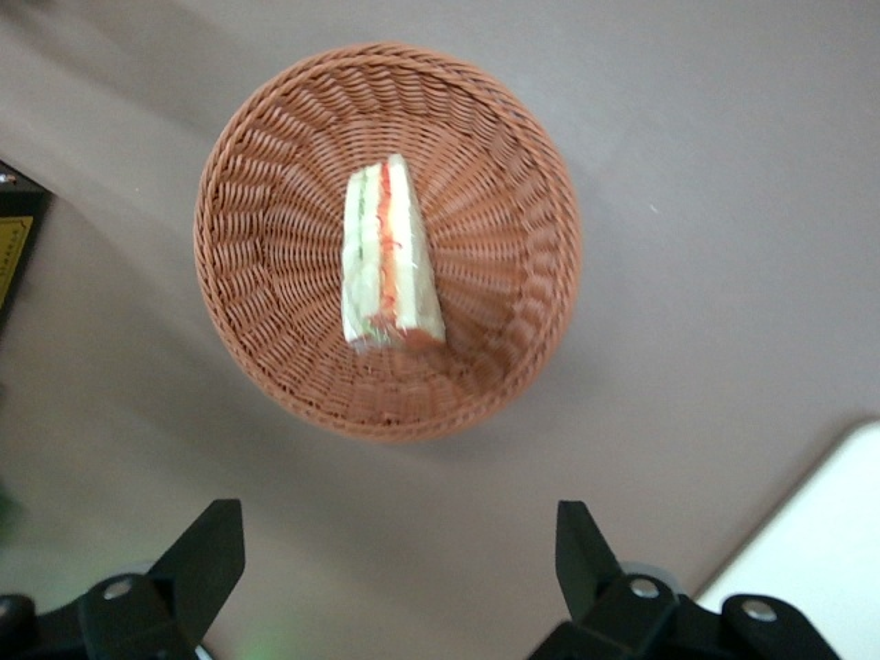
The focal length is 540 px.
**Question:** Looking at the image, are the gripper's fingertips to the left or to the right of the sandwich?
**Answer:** right

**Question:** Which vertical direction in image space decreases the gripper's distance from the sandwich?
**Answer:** up

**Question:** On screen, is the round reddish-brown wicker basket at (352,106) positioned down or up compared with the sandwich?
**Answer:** up

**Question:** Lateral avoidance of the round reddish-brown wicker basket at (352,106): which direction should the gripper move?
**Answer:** right

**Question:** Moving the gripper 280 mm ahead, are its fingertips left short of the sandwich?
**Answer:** no

